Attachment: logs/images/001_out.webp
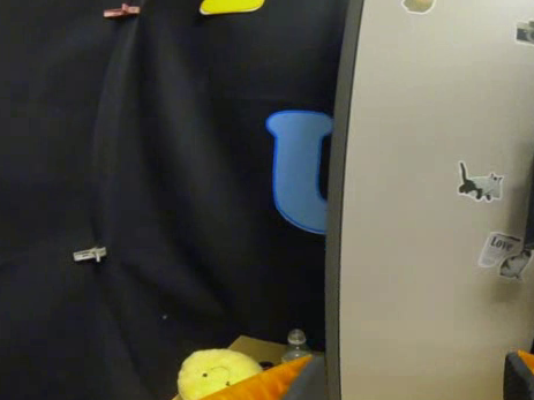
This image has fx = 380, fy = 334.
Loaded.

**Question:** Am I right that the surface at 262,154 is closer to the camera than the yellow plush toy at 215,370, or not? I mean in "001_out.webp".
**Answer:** no

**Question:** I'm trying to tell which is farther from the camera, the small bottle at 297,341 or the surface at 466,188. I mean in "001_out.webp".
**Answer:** small bottle at 297,341

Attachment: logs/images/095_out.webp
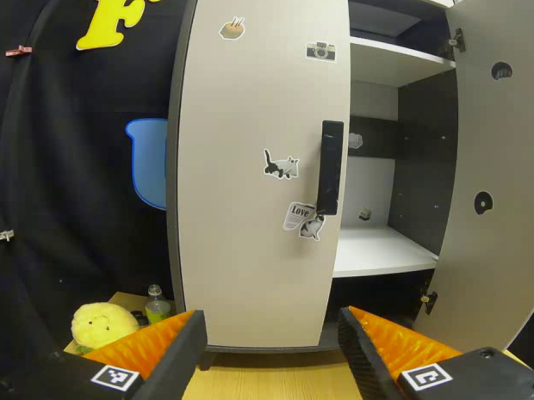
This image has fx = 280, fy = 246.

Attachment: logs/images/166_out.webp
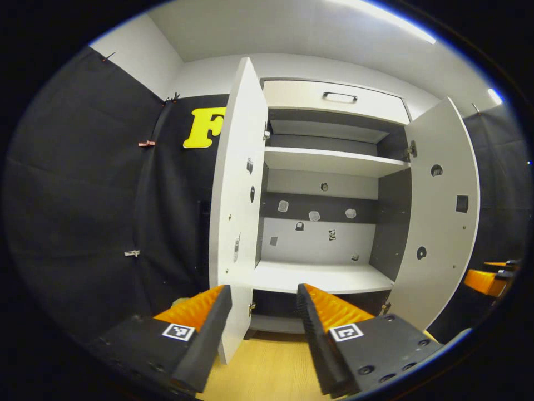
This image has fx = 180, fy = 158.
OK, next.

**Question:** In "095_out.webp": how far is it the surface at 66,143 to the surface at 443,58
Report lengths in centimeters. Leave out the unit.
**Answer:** 100.6

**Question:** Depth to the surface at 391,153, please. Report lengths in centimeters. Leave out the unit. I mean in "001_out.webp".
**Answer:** 37.4

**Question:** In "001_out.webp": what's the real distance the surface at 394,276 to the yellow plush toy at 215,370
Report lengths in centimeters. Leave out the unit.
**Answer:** 44.6

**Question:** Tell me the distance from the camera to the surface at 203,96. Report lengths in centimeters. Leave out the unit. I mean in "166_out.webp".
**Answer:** 78.1

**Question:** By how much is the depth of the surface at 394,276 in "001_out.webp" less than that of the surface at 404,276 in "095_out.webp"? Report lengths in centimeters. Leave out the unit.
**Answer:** 30.0

